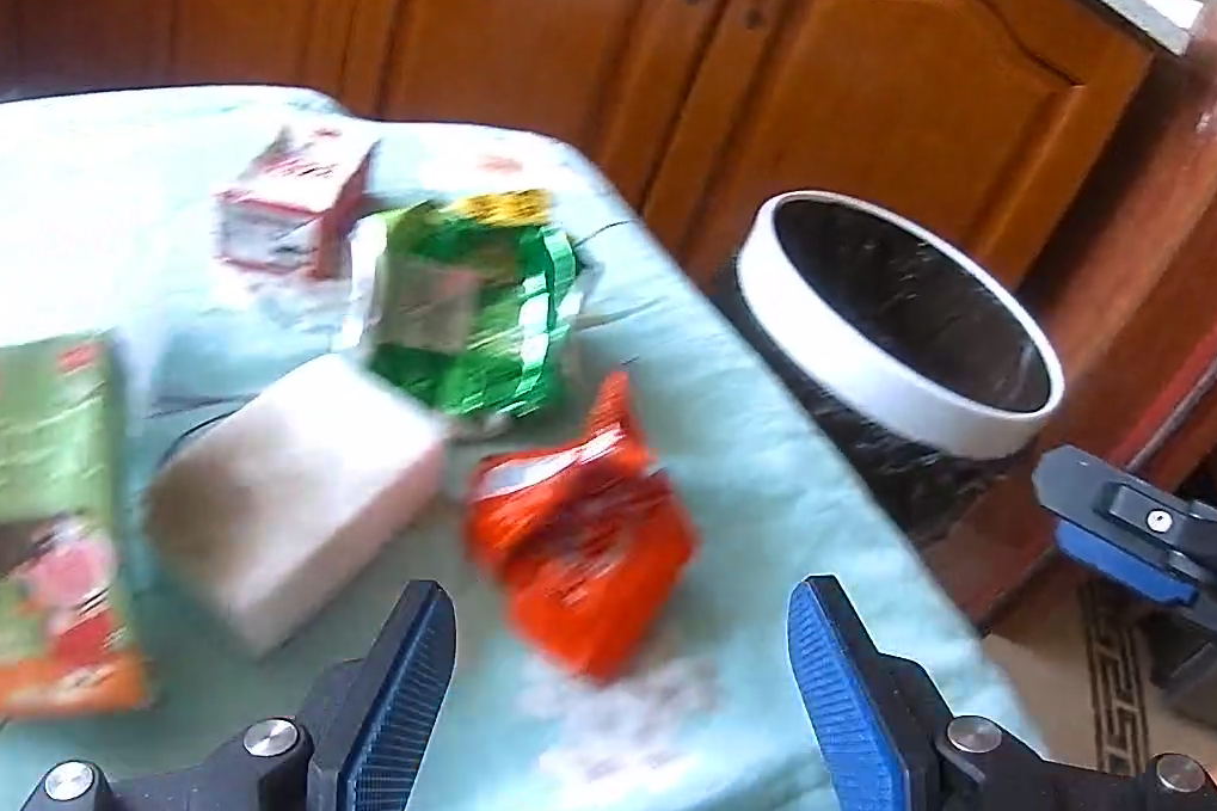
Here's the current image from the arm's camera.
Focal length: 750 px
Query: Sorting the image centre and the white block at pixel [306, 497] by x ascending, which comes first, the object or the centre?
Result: The object.
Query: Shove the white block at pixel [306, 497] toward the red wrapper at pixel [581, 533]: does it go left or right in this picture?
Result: Right.
